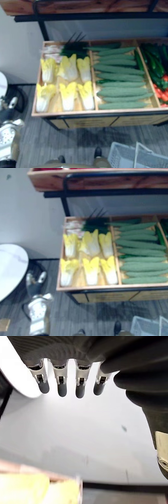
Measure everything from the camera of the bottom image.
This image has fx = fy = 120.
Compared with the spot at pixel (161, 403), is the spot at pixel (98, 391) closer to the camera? no
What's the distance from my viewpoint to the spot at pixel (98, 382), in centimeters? 15.2 cm
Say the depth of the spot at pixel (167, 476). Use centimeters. 11.0 cm
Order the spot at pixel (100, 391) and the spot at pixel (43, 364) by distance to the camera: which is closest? the spot at pixel (43, 364)
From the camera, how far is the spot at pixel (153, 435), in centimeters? 9.6 cm
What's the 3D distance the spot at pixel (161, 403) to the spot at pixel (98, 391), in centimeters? 10.4 cm
